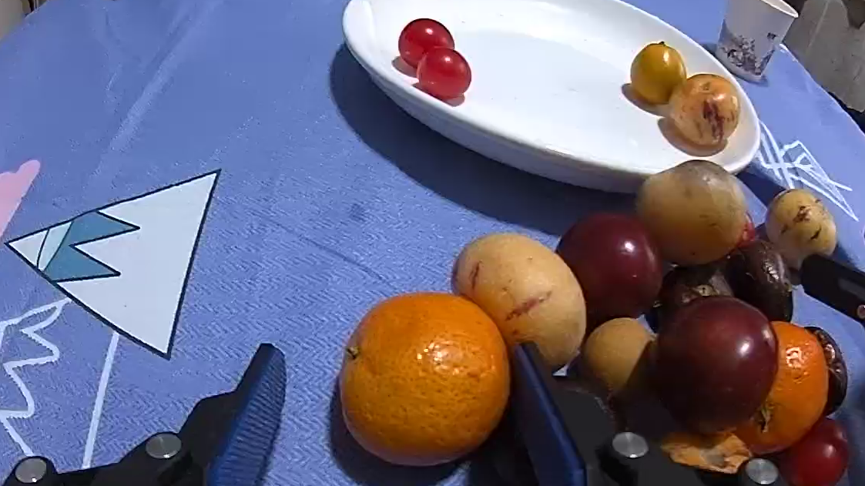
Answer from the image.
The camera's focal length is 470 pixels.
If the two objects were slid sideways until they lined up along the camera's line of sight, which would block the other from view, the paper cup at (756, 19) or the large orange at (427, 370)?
The large orange.
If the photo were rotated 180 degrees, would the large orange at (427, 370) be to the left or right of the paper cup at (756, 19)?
Right.
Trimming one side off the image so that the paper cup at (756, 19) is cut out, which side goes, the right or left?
Right.
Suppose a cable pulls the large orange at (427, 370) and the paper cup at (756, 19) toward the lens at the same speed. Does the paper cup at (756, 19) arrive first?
No.
